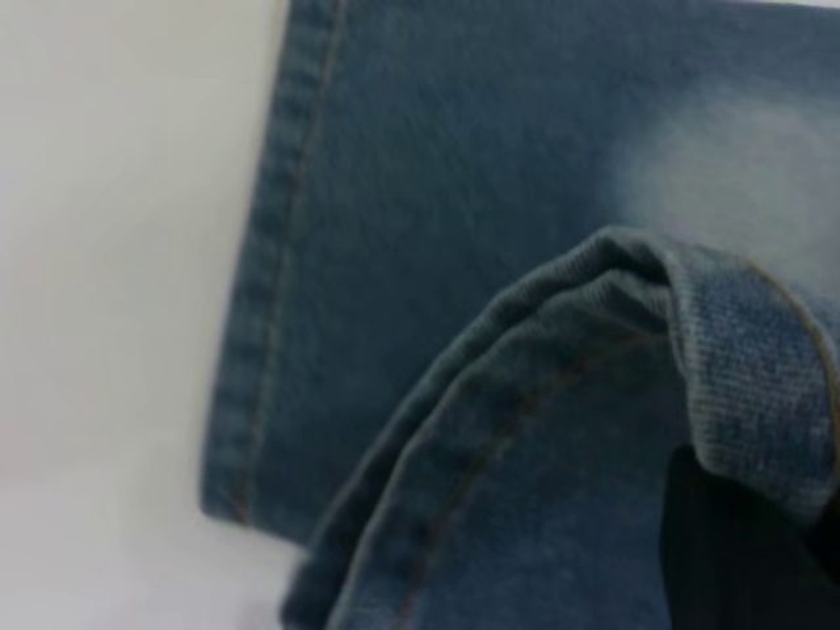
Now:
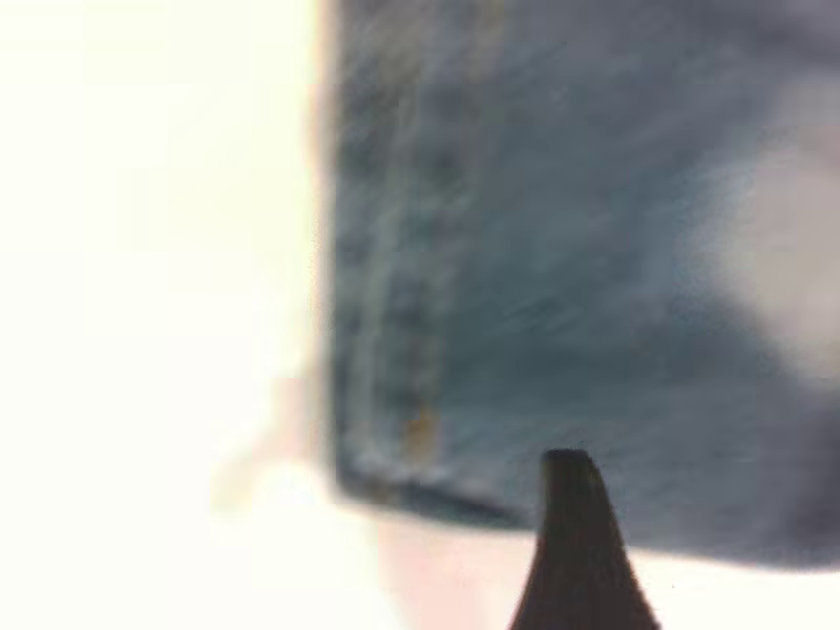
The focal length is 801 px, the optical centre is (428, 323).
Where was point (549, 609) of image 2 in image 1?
on the gripper
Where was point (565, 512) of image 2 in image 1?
on the gripper
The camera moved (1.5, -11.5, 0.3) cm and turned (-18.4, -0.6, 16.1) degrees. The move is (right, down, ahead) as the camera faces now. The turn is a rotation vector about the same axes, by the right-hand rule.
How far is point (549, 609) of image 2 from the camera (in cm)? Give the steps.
Same point in image 1: it moves with the camera, so can't triangulate
Depth by eye ≈ 8.4 cm
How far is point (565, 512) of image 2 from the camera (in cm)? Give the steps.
Same point in image 1: it moves with the camera, so can't triangulate
Depth by eye ≈ 10.4 cm
